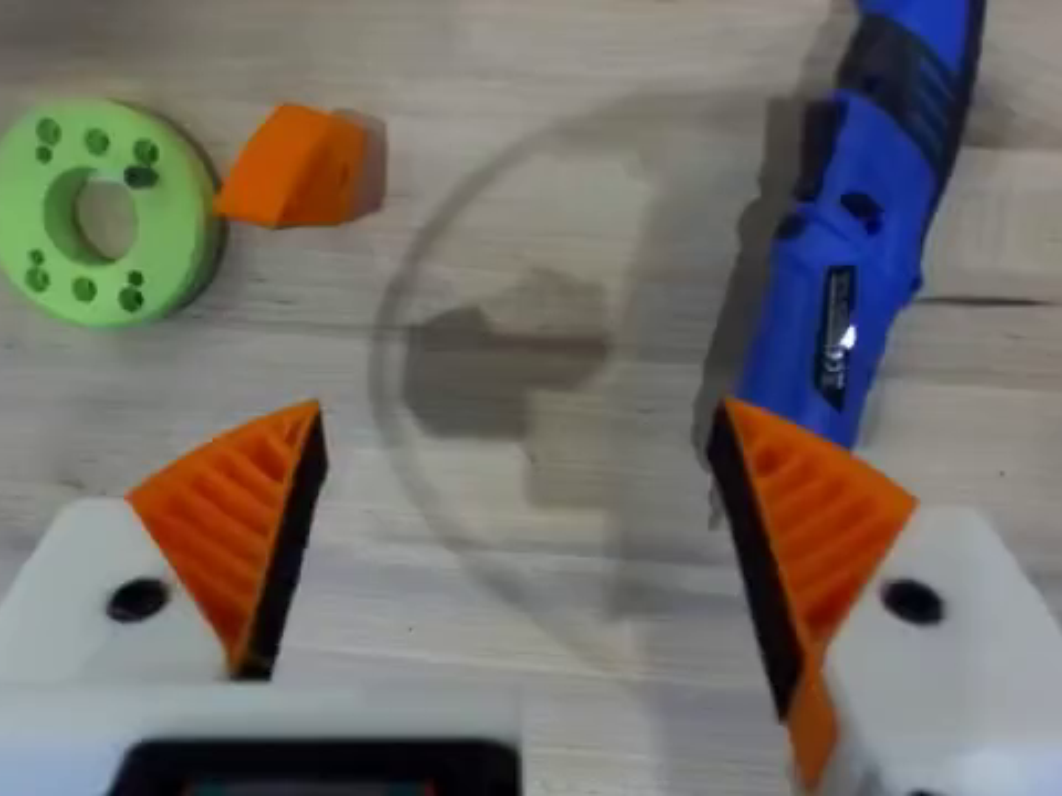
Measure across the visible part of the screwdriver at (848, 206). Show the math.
Real span ≈ 4.7 cm
Edges: (793, 191), (927, 227)
Span in pixels = √((927 − 793)² + (227 − 191)²) = 139 px
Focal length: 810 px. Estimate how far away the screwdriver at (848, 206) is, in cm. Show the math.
Depth = focal length × real span ÷ span in pixels = 810 × 4.7 ÷ 139 = 27.4 cm
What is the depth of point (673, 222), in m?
0.322
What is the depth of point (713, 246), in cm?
32.3
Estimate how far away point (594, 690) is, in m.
0.368
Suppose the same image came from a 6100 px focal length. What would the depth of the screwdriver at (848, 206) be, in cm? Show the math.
Depth = focal length × real span ÷ span in pixels = 6100 × 4.7 ÷ 139 = 206.3 cm
